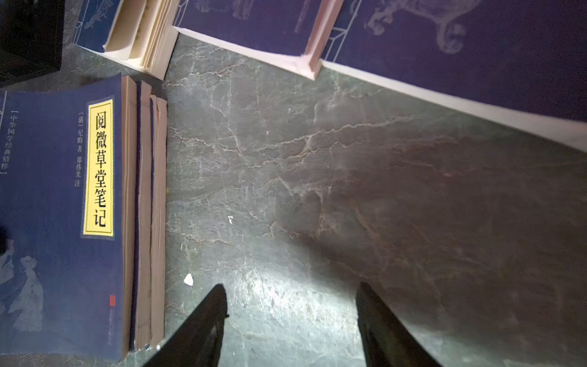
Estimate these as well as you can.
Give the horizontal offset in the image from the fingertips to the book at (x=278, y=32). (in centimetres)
0.8 centimetres left
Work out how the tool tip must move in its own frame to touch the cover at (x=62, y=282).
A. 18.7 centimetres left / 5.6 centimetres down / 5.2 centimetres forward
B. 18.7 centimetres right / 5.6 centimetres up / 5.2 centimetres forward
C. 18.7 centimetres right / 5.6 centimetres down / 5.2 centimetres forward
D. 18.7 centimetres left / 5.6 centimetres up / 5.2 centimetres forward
A.
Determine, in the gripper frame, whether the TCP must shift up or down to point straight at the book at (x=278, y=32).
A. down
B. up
B.
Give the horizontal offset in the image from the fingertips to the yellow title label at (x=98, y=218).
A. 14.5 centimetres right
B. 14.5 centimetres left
B.
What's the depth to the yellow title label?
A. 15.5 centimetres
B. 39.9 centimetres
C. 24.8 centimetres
A.
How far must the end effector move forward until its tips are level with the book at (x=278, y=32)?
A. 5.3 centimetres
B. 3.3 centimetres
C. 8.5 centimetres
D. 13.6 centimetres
C.
